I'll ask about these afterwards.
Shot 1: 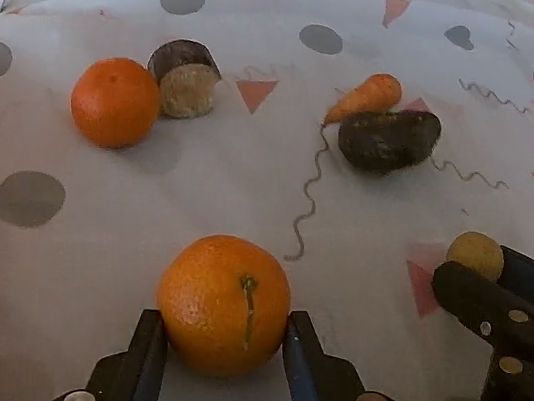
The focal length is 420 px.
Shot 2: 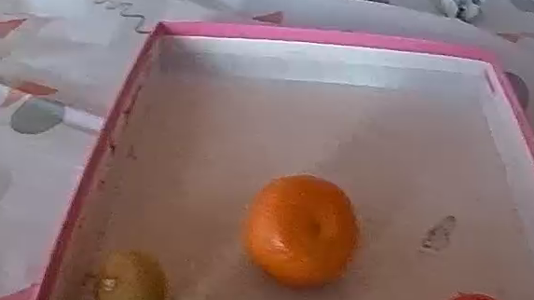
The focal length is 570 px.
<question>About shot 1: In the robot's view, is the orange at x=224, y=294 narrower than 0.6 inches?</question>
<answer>no</answer>
